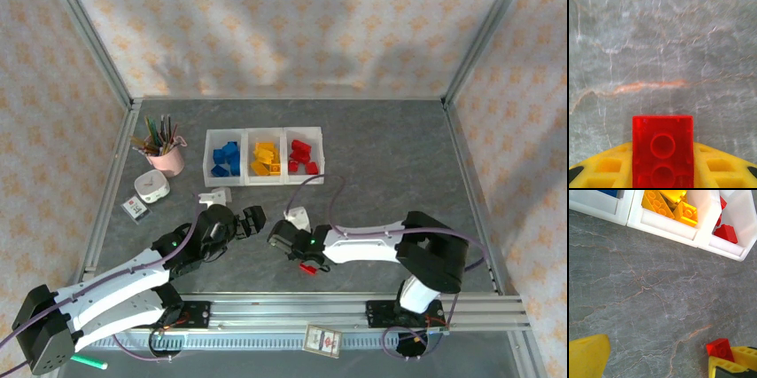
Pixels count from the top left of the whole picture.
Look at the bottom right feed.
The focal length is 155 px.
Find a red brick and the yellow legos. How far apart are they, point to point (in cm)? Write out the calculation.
Red brick: pixel (719, 348), depth ≈ 23.1 cm
Yellow legos: pixel (670, 205), depth ≈ 27.2 cm
Difference across the image ≈ 24.8 cm
Depth difference = 27.2 - 23.1 = 4.1 cm
Total distance = √(difference across the image² + depth difference²) = √(24.8² + 4.1²) = 25.1 cm
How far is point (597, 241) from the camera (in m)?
0.20
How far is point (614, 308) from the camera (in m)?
0.19
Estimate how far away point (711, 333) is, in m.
0.26
